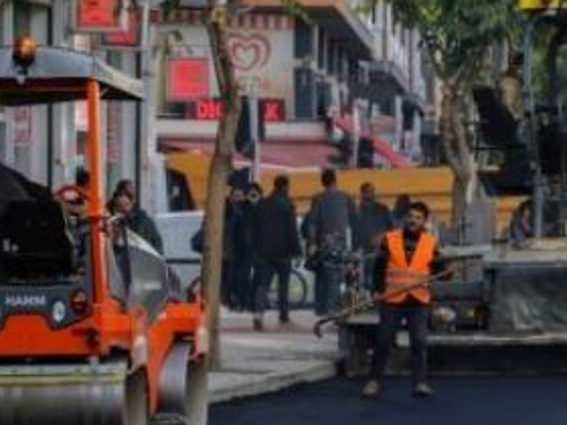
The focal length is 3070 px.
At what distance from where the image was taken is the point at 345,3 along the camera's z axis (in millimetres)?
63732

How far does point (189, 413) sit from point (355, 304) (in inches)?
343

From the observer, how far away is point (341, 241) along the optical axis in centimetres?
3639

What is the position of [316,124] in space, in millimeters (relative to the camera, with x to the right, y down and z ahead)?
(676, -1782, 62145)

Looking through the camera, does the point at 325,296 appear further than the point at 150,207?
No

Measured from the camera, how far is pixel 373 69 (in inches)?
3070

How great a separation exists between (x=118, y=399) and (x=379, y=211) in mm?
19854

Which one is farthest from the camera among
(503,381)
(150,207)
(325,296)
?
(150,207)

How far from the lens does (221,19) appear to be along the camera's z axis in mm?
26105

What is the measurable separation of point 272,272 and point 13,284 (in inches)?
792

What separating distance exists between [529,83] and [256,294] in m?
11.0

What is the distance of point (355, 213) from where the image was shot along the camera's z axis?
3798 cm

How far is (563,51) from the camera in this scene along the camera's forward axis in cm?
2642

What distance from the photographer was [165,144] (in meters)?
56.9

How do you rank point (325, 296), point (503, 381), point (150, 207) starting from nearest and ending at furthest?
point (503, 381), point (325, 296), point (150, 207)

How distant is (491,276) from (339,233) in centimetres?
1115

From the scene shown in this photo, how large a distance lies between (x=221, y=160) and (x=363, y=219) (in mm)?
9109

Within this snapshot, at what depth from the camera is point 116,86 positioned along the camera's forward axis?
17.3 meters

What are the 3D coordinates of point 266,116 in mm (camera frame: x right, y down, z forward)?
(-337, -1893, 60513)

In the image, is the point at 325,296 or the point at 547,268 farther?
the point at 325,296

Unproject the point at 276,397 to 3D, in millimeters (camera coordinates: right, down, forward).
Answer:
(-54, 1423, 23591)

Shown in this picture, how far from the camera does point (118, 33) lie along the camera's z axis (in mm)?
37070
